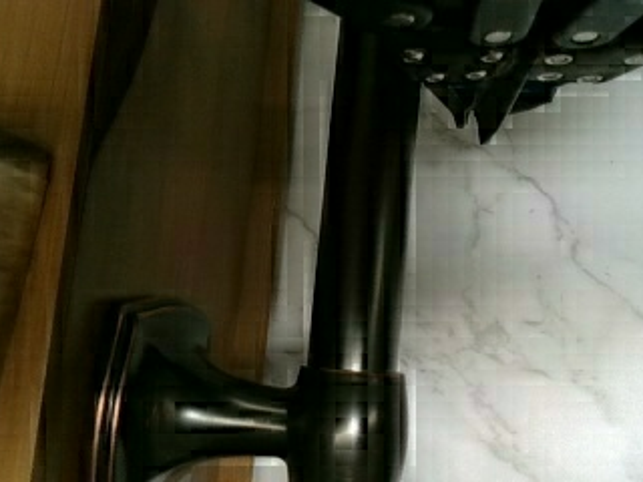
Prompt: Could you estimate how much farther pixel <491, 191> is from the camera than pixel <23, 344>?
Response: approximately 11.3 centimeters

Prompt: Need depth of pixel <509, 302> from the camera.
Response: approximately 21.3 centimeters

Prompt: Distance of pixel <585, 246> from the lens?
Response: approximately 21.0 centimeters

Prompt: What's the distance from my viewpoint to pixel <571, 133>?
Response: approximately 21.6 centimeters

